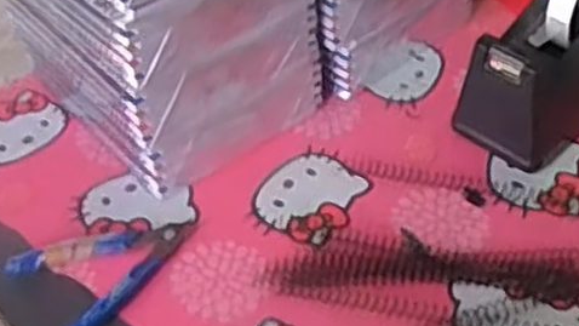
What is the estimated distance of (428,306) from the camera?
0.58 m

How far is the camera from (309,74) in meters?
0.70

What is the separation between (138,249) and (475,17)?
0.37 meters

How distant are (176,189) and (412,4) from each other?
24.2cm

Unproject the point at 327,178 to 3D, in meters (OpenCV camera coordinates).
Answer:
(0.028, 0.011, 0.671)

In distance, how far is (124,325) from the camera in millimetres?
586

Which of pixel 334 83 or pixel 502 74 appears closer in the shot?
pixel 502 74

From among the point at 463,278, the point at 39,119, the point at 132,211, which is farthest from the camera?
the point at 39,119

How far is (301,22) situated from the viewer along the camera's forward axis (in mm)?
653

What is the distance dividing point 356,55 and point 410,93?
0.194ft

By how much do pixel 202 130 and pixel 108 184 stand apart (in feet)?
0.28

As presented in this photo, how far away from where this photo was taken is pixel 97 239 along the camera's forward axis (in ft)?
2.07

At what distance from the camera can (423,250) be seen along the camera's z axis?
0.61m

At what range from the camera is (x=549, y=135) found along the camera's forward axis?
654 millimetres

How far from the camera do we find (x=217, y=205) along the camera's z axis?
659 millimetres

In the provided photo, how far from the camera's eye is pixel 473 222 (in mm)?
630

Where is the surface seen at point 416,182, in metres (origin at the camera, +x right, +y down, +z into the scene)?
(0.093, 0.014, 0.663)

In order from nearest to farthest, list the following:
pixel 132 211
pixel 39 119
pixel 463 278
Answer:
pixel 463 278, pixel 132 211, pixel 39 119

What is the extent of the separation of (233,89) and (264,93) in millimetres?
34

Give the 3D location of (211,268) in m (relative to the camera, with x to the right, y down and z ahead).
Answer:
(-0.052, 0.070, 0.616)

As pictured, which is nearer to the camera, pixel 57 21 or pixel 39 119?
pixel 57 21

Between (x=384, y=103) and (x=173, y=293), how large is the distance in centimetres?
23.9
